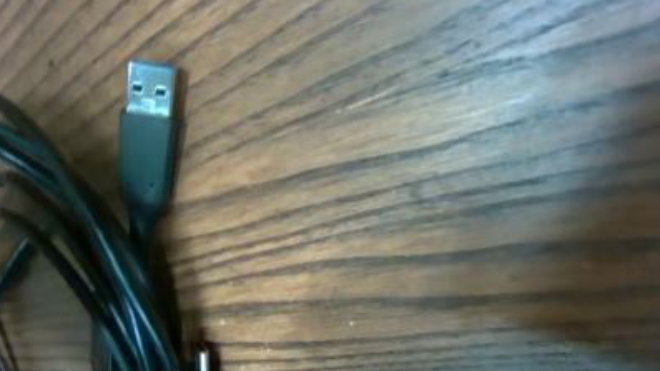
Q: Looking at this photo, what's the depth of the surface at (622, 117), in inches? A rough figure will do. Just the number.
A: 4
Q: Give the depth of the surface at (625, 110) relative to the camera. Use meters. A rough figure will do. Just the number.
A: 0.09
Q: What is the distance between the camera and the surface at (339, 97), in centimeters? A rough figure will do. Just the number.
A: 12
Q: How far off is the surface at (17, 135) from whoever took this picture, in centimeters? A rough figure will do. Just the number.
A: 14
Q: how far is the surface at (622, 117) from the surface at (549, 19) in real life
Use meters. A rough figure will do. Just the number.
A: 0.02
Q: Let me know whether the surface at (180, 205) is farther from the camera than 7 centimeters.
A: Yes
